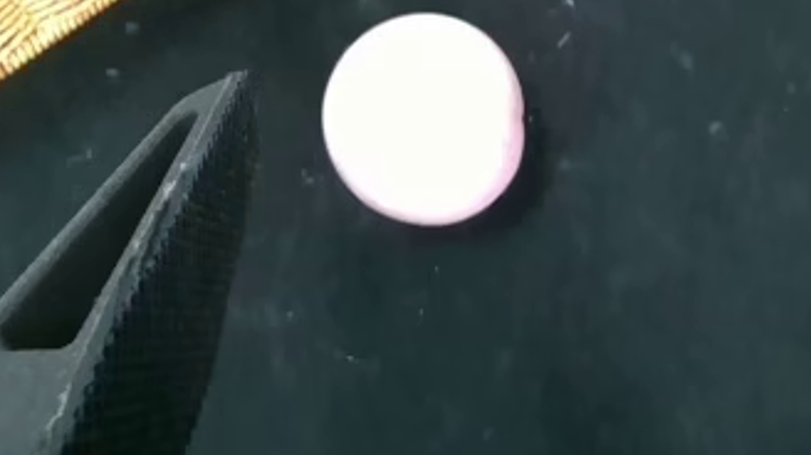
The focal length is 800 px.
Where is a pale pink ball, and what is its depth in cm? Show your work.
Location: (421, 110)
Edge pixels: (422, 16), (422, 223)
Size in the image = 223 − 16 = 207 px
True size ≈ 6.6 cm
Distance from the camera = focal length × true size / size in the image = 800 × 6.6 / 207 = 25.5 cm
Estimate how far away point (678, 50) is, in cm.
30.7
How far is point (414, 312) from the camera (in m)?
0.269
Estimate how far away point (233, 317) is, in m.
0.263
